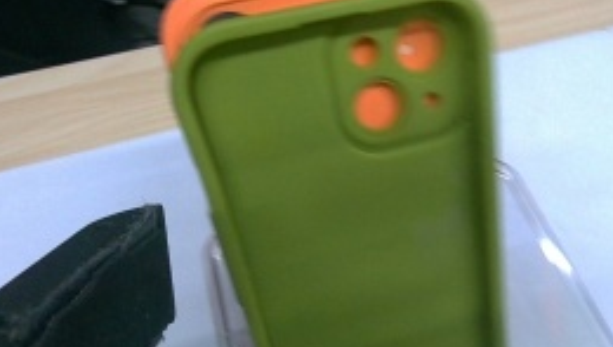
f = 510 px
<question>How far off is the surface at 453,166 from whoever took this picture?
A. 24 in
B. 11 in
C. 5 in
D. 51 in</question>
<answer>C.</answer>
<question>Does the surface at 335,260 lie farther from the camera than the surface at 81,147?
A. No
B. Yes</question>
<answer>A.</answer>
<question>Estimate the distance between the camera and the surface at 475,109.
A. 5 in
B. 10 in</question>
<answer>A.</answer>
<question>Depth-wise, the surface at 437,308 or the surface at 479,71: which comes first?
A. the surface at 479,71
B. the surface at 437,308</question>
<answer>A.</answer>
<question>How much is the distance from the surface at 335,260 to the surface at 475,109?
A. 2 in
B. 4 in</question>
<answer>A.</answer>
<question>Estimate how far from the lens the surface at 595,223 is.
A. 9 in
B. 25 in
C. 15 in</question>
<answer>A.</answer>
